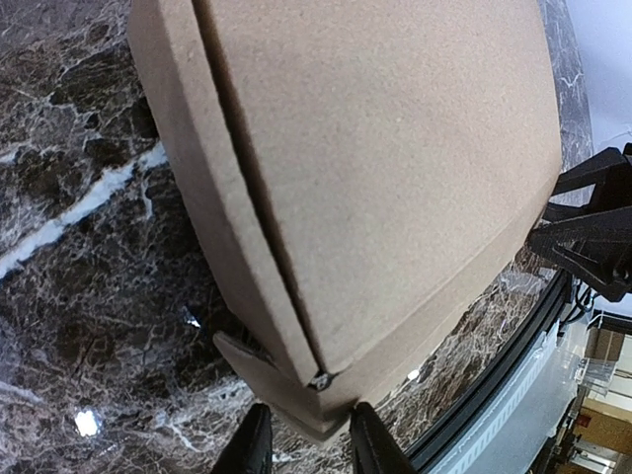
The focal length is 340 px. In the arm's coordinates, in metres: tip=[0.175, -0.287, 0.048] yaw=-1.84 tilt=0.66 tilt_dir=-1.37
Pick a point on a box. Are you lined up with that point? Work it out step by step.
Box: at (395, 168)
Spot straight below the gripper: (315, 417)
Error right in the image ≈ 0.010 m
Error up in the image ≈ 0.071 m
Image right, in the arm's axes = (cos(yaw), sin(yaw)) = (cos(-1.84), sin(-1.84)) = (-0.266, -0.964)
Image up, in the arm's axes = (-sin(yaw), cos(yaw)) = (0.964, -0.266)
Move = error right * image right + error up * image up = 0.010 * (-0.266, -0.964) + 0.071 * (0.964, -0.266) = (0.066, -0.029) m
Goal = tip + move = (0.175, -0.287) + (0.066, -0.029) = (0.241, -0.316) m
Length of the move = sqrt(0.066^2 + (-0.029)^2) = 0.072 m
Lined up (within 0.02 m)? 0.072 >= 0.02, so no
